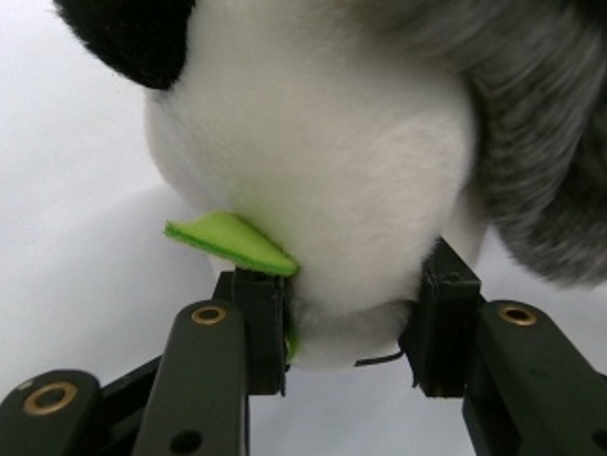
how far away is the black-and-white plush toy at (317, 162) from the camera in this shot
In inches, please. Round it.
4 in
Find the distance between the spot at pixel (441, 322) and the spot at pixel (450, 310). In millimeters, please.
3 mm
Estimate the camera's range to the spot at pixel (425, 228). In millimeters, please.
80 mm
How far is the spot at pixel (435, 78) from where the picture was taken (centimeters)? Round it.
8 cm
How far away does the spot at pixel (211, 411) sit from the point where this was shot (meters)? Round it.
0.05 m
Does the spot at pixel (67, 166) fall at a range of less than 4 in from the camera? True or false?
false
